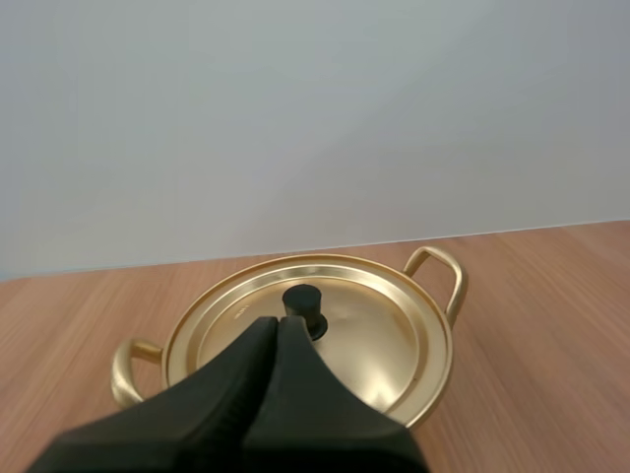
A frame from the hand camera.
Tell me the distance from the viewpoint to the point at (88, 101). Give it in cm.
34.5 cm

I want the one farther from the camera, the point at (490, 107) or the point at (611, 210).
the point at (611, 210)

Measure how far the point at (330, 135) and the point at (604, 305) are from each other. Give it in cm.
29.0 cm

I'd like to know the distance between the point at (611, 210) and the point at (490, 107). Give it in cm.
21.8 cm

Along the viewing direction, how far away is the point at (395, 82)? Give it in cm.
36.2 cm

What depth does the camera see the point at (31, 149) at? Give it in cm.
36.2 cm

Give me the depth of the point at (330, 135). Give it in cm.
38.2 cm

